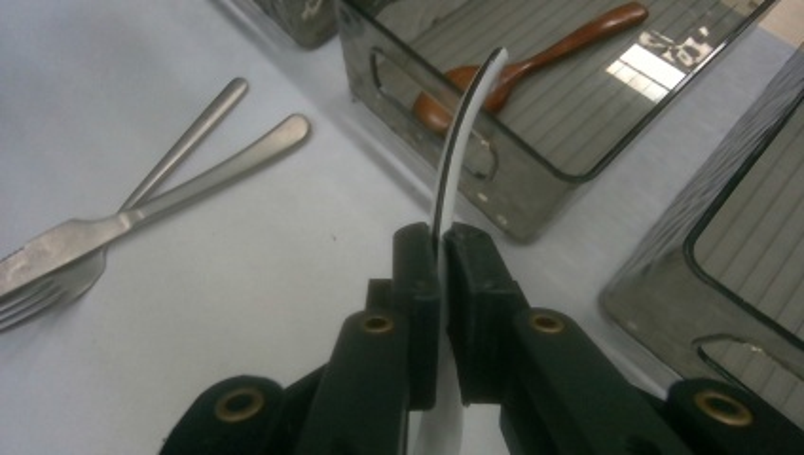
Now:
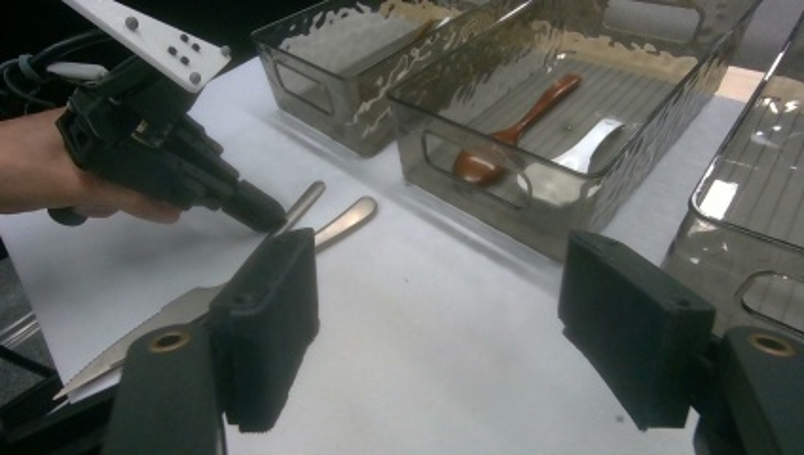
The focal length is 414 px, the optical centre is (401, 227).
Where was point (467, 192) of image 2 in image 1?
[422, 138]
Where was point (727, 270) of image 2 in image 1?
[696, 320]
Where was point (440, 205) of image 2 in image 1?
[390, 138]
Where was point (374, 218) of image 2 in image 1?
[305, 145]
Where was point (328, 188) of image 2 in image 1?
[253, 90]
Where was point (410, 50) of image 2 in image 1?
out of view
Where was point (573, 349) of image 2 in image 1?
hidden
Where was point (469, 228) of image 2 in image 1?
[419, 176]
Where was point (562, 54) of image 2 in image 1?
out of view
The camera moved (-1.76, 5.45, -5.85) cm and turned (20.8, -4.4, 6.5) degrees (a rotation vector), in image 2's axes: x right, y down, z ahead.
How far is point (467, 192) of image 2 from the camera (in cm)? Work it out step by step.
Same point in image 1: (422, 138)
Lens distortion: small
Without the rotation = (422, 138) rotated by (-20.8, 4.4, -6.5) degrees = (452, 286)
Parallax in y = 286 − 192 = 94 px
Pixels from centre = 286 − 227 = 59 px
Depth = (focal length × move down − pixels from centre × move ahead) ÷ parallax = (414 × 5.45 − 59 × (-5.85)) ÷ 94 = (2256.3 − (-345.15)) ÷ 94 = 2601.45 ÷ 94 = 27.7 cm
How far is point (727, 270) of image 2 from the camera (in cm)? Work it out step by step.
Same point in image 1: (696, 320)
Lens distortion: small
Without the rotation = (696, 320) rotated by (-20.8, 4.4, -6.5) degrees = (820, 466)
Parallax in y = 466 − 270 = 196 px
Pixels from centre = 466 − 227 = 239 px
Depth = (focal length × move down − pixels from centre × move ahead) ÷ parallax = (414 × 5.45 − 239 × (-5.85)) ÷ 196 = (2256.3 − (-1398.15)) ÷ 196 = 3654.45 ÷ 196 = 18.6 cm
